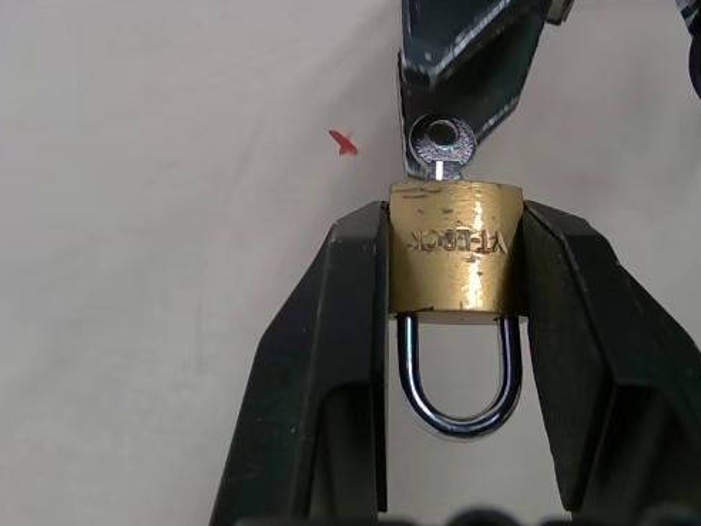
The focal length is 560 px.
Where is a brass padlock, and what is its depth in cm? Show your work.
Pixel: (453, 241)
Edge pixels: (456, 181), (456, 436)
Size in the image = 436 - 181 = 255 px
Real size ≈ 3.9 cm
Distance = focal length · real size / size in the image = 560 · 3.9 / 255 = 8.6 cm
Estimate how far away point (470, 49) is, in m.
0.091
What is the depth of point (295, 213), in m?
0.207
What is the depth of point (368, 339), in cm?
6.3
